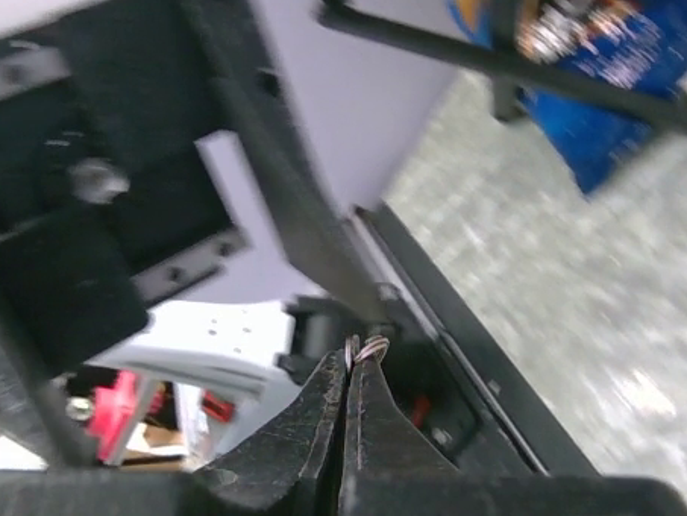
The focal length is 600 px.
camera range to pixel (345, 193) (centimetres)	79.5
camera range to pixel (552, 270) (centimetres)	49.2
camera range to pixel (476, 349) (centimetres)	53.9
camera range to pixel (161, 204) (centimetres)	21.6
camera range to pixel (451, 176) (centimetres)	66.1
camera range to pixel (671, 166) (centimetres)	43.0
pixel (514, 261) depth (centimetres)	53.4
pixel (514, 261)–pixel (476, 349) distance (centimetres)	8.7
